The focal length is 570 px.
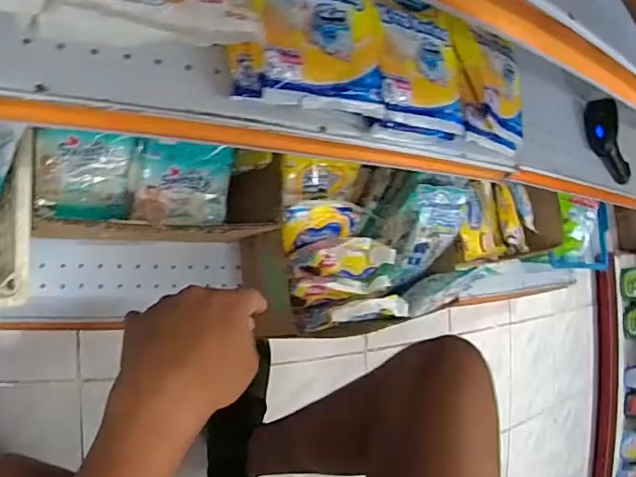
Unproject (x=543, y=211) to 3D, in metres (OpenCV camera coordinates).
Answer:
(0.501, -0.048, 1.182)

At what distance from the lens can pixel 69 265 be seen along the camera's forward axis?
639 millimetres

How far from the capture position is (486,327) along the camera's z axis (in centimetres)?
150.9

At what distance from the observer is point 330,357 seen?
43.77 inches

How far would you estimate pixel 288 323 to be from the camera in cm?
72.0

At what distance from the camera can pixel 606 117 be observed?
2.935ft

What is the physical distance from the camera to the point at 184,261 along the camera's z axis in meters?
0.742

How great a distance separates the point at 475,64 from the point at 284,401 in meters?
0.652

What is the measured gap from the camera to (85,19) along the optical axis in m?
0.344

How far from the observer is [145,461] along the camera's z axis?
26.4cm

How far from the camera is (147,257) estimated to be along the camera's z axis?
70.8 cm

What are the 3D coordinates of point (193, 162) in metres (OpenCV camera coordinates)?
(-0.149, -0.092, 0.668)

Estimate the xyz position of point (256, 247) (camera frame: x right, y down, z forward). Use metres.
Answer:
(-0.082, 0.012, 0.758)
